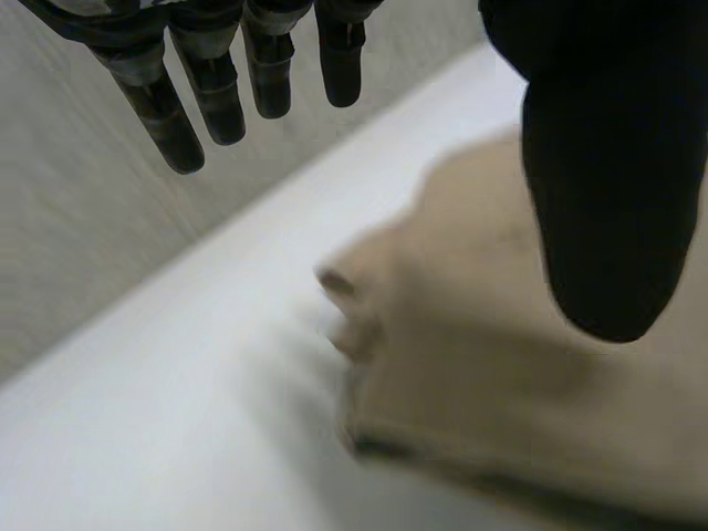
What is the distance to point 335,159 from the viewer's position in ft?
2.103

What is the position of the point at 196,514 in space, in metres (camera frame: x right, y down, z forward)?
(-0.079, 0.122, 0.214)

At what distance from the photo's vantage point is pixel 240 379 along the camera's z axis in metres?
0.292

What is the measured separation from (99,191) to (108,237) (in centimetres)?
5.8

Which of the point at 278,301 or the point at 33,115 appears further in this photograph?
the point at 33,115

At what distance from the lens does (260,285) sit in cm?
39.7

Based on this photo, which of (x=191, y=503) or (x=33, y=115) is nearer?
(x=191, y=503)

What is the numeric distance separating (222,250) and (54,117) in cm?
24.6

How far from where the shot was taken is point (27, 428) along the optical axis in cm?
38.9

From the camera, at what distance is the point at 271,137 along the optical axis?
654 millimetres

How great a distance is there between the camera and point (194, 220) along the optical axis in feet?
2.016

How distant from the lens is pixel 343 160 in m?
0.614

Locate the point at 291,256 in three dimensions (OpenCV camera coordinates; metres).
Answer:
(-0.062, -0.013, 0.421)

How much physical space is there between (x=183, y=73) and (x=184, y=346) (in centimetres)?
38.6

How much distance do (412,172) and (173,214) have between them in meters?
0.344

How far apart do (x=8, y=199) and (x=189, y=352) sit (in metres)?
0.332

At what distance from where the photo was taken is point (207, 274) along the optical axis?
0.494 m

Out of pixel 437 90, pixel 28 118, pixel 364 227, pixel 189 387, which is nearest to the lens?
pixel 189 387

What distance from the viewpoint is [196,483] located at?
9.14 inches

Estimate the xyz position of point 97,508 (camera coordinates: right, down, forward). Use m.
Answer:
(-0.151, 0.141, 0.253)

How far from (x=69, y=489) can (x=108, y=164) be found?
40.1 centimetres

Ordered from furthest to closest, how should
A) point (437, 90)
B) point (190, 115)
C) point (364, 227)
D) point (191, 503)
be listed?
1. point (437, 90)
2. point (190, 115)
3. point (364, 227)
4. point (191, 503)

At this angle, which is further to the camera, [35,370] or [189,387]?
[35,370]
